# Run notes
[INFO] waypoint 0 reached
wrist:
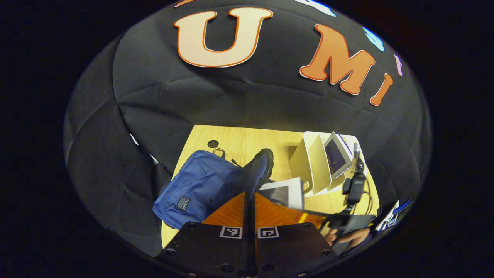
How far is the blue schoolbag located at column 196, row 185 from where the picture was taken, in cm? 32.9 centimetres.
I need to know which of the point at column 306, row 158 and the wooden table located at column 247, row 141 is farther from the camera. The wooden table located at column 247, row 141.
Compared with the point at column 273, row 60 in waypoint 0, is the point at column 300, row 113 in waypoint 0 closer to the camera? No.
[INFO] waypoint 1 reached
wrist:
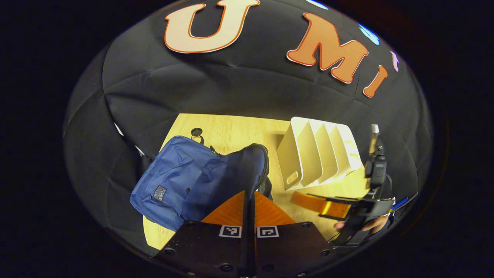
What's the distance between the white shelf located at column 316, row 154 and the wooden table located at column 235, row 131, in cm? 38.0 centimetres.
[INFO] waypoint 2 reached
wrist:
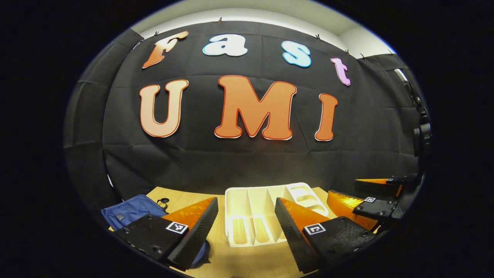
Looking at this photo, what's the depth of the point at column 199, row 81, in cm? 47.0 centimetres.
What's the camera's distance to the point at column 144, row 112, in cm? 47.1 centimetres.
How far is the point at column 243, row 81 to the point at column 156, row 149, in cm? 59.5 centimetres.
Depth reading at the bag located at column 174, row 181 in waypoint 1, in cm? 27.5 centimetres.
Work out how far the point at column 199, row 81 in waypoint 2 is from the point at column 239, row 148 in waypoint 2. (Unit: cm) 40.7 centimetres.
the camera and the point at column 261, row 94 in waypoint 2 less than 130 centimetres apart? Yes.
